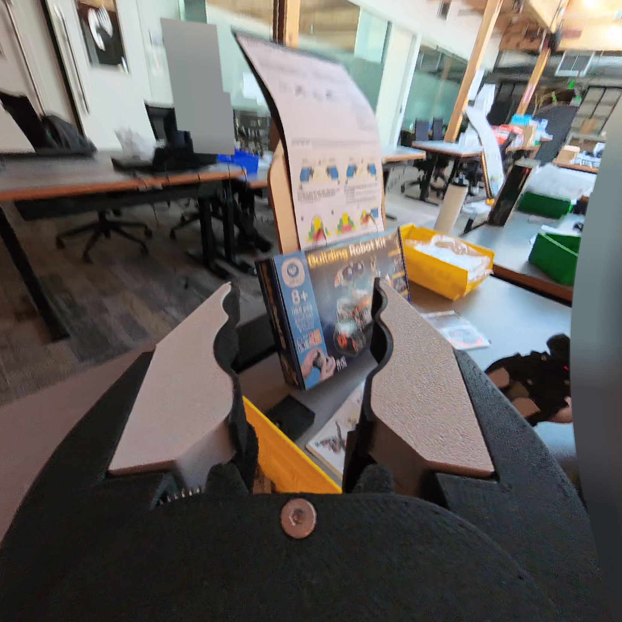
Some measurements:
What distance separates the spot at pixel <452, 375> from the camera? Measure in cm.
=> 8.3 cm
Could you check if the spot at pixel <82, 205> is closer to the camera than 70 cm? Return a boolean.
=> False
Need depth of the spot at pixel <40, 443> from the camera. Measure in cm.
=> 40.8 cm
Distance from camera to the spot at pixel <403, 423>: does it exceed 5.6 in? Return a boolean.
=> False
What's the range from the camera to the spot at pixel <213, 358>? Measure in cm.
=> 8.8 cm
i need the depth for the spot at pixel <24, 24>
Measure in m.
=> 2.702 m
